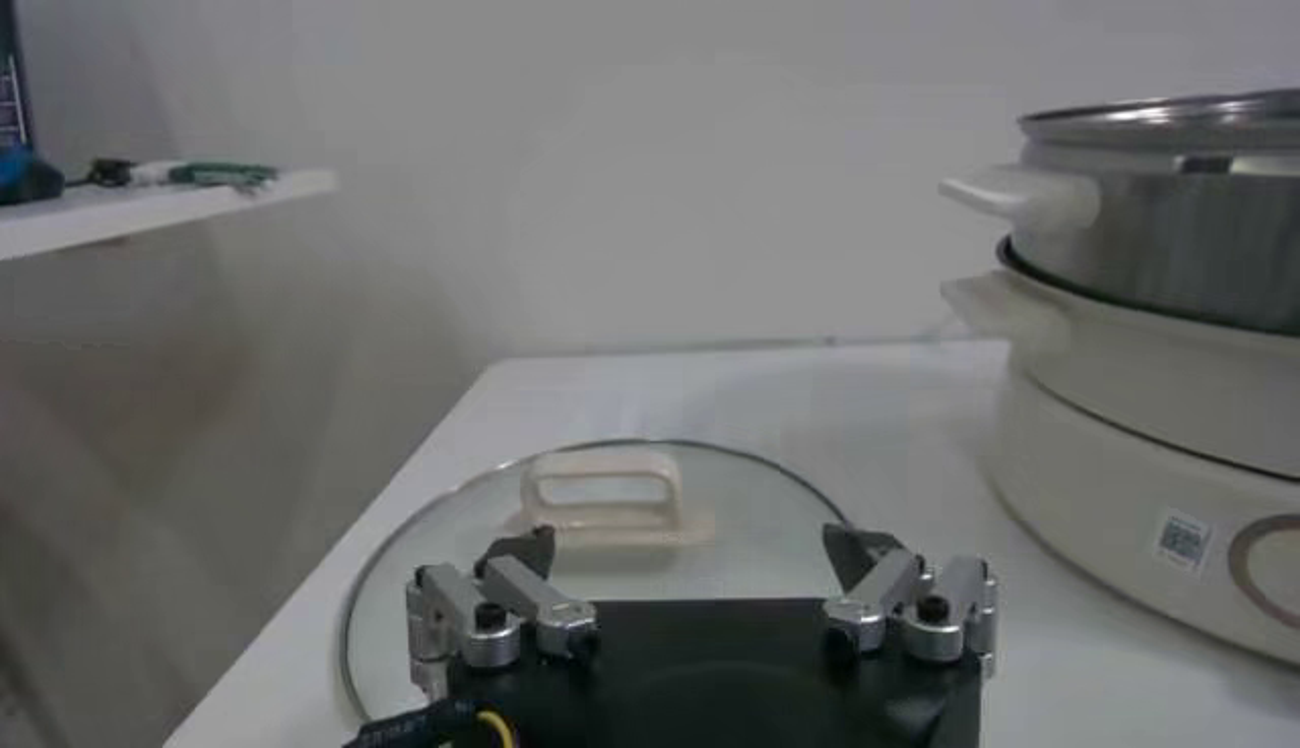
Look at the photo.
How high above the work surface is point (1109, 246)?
It's 170 millimeters up.
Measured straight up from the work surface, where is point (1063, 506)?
It's 38 millimeters up.
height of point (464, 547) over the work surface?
Its height is 0 millimeters.
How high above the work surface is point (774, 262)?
Its height is 86 millimeters.
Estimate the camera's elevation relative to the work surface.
It's 241 millimeters up.
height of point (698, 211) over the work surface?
It's 139 millimeters up.
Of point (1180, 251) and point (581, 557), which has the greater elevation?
It's point (1180, 251).
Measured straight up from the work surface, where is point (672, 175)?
Its height is 173 millimeters.
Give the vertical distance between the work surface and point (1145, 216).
Its height is 185 millimeters.
